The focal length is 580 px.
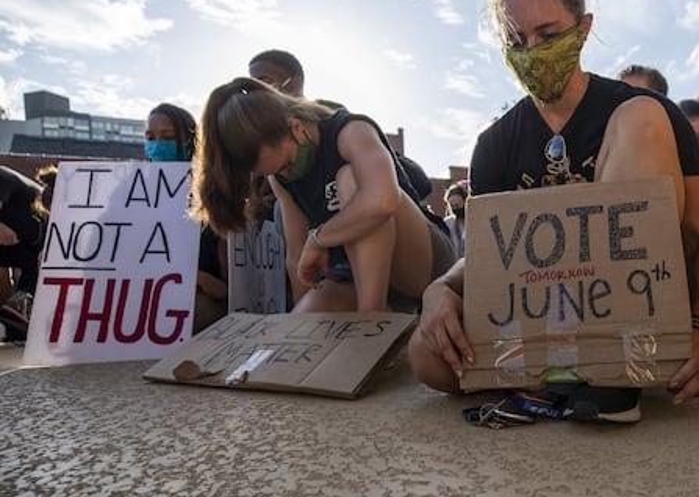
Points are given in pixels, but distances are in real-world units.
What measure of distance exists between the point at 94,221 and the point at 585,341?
78.4 inches

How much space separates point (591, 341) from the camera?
3.78 ft

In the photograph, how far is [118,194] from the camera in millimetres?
2455

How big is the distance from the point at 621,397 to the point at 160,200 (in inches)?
75.6

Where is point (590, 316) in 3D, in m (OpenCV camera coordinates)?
(0.49, 0.14, 1.16)

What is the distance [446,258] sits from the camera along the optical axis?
2.36 m

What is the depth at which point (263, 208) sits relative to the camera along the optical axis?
2634 millimetres

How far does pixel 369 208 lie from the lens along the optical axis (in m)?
1.90

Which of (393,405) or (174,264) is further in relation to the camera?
(174,264)

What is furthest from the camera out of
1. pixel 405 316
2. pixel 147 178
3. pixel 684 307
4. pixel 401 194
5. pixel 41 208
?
pixel 41 208

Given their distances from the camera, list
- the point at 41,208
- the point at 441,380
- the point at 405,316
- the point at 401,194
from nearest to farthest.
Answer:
1. the point at 441,380
2. the point at 405,316
3. the point at 401,194
4. the point at 41,208

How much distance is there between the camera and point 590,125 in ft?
4.71

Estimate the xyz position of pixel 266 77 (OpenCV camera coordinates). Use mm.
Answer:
(-425, -882, 2997)

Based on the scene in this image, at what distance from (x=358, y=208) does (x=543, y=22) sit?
79cm

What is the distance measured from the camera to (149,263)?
2.34m

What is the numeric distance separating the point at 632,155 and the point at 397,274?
3.58 ft

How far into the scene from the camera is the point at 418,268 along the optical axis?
223cm

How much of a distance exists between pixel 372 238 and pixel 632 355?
0.99 m

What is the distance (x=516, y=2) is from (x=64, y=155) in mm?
20238

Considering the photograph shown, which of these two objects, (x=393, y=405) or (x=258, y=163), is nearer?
(x=393, y=405)

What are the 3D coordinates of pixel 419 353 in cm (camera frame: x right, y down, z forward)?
(17, 25, 138)

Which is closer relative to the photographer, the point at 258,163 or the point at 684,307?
the point at 684,307

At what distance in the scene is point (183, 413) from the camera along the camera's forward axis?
141 cm
